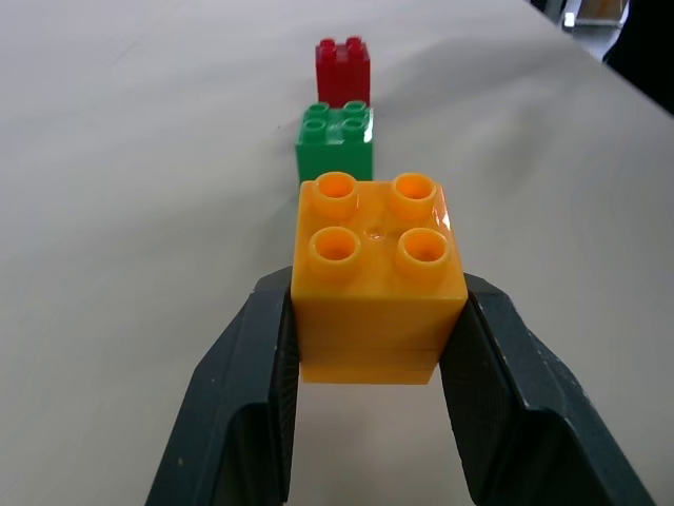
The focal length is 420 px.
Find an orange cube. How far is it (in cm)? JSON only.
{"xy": [380, 294], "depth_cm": 7.5}
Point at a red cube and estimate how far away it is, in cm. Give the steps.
Pixel: (342, 63)
Opposite edges: (316, 72), (369, 72)
Apparent size = 369 − 316 = 53 px
Actual size ≈ 3.1 cm
Depth = focal length × actual size / apparent size = 420 × 3.1 / 53 = 24.6 cm
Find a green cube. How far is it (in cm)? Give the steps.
Pixel: (335, 136)
Opposite edges: (296, 142), (371, 140)
Apparent size = √((371 − 296)² + (142 − 140)²) = 75 px
Actual size ≈ 3.4 cm
Depth = focal length × actual size / apparent size = 420 × 3.4 / 75 = 19.0 cm
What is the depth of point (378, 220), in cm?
8.8
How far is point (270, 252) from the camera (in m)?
0.172
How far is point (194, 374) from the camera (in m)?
0.063
